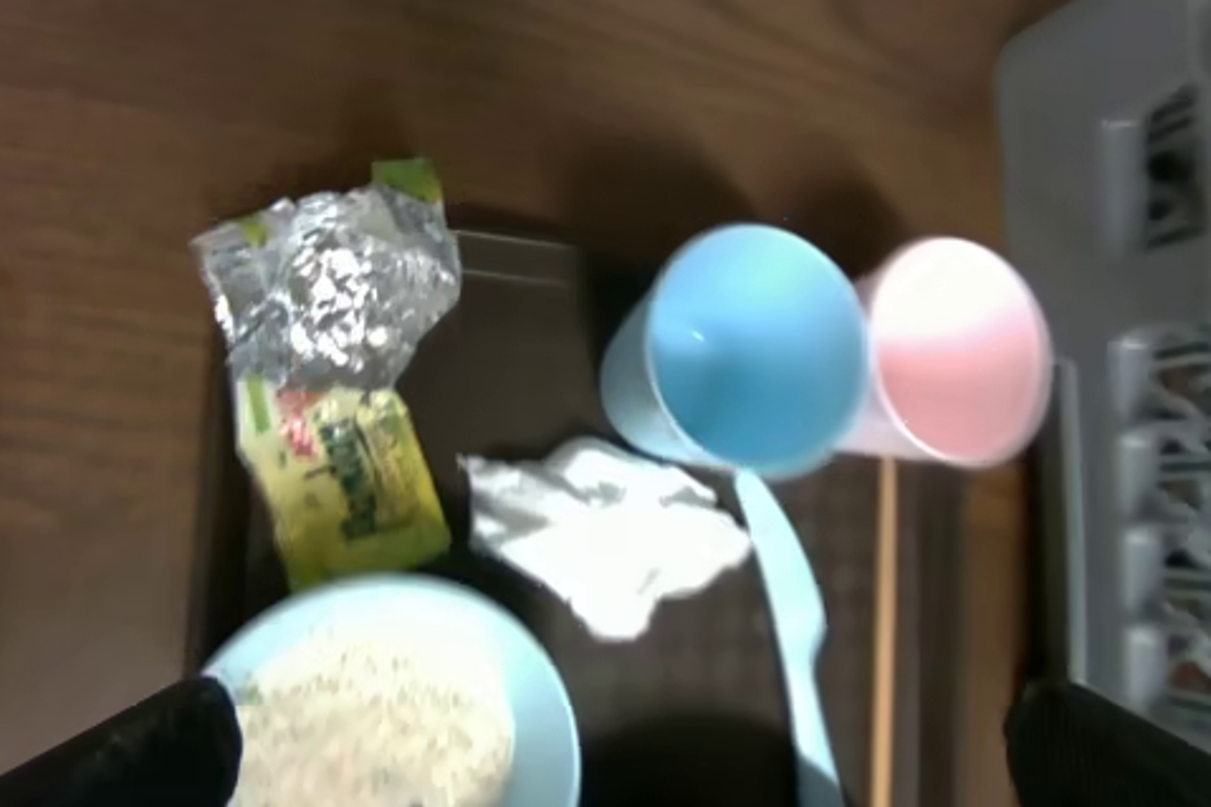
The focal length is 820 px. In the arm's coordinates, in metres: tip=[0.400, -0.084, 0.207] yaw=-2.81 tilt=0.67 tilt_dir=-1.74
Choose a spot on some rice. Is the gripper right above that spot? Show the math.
Rice: pixel (377, 727)
Where the gripper would land: (432, 604)
Error right in the picture ≈ -0.012 m
Error up in the picture ≈ -0.044 m
Picture right, in the arm's axes = (cos(yaw), sin(yaw)) = (cos(-2.81), sin(-2.81)) = (-0.946, -0.326)
Picture up, in the arm's axes = (-sin(yaw), cos(yaw)) = (0.326, -0.946)
Move = error right · picture right + error up · picture up = -0.012 · (-0.946, -0.326) + (-0.044) · (0.326, -0.946) = (-0.003, 0.046) m
Target = tip + move = (0.400, -0.084) + (-0.003, 0.046) = (0.397, -0.038) m
Length of the move = √((-0.003)² + 0.046²) = 0.046 m
Lined up (within 0.02 m)? 0.046 ≥ 0.02, so no
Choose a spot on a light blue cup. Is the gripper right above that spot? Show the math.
Light blue cup: pixel (736, 355)
Where the gripper would land: (432, 604)
Error right in the picture ≈ 0.109 m
Error up in the picture ≈ 0.087 m
Picture right, in the arm's axes = (cos(yaw), sin(yaw)) = (cos(-2.81), sin(-2.81)) = (-0.946, -0.326)
Picture up, in the arm's axes = (-sin(yaw), cos(yaw)) = (0.326, -0.946)
Move = error right · picture right + error up · picture up = 0.109 · (-0.946, -0.326) + 0.087 · (0.326, -0.946) = (-0.075, -0.118) m
Target = tip + move = (0.400, -0.084) + (-0.075, -0.118) = (0.325, -0.202) m
Length of the move = √((-0.075)² + (-0.118)²) = 0.140 m
Lined up (within 0.02 m)? 0.140 ≥ 0.02, so no
